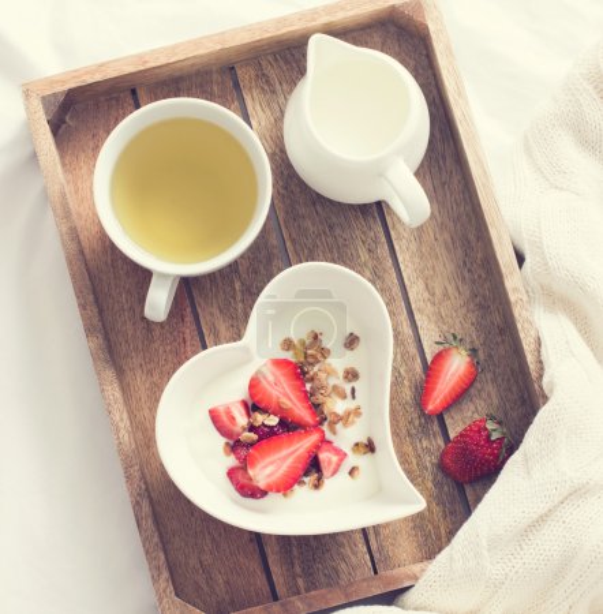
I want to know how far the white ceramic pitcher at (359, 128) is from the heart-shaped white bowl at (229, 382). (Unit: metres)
0.150
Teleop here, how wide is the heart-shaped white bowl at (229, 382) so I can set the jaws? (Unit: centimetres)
14.3
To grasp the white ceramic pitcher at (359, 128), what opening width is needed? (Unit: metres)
0.075
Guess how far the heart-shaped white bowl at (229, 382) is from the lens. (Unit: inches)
32.3
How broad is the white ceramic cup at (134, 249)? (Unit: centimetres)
8.9
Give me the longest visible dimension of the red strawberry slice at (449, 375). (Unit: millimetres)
42
